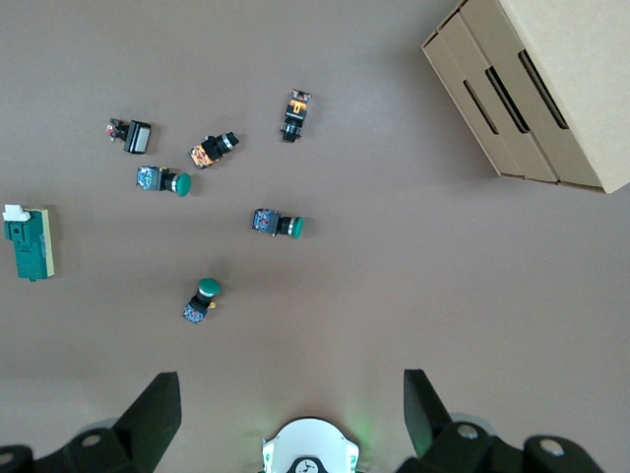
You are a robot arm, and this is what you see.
**What's the distance to the surface at 79,316 from the camera position?**
703 mm

**Depth to the surface at 143,338, please.**
710 mm

**What depth does the camera see the surface at 612,428 at?**
724 mm

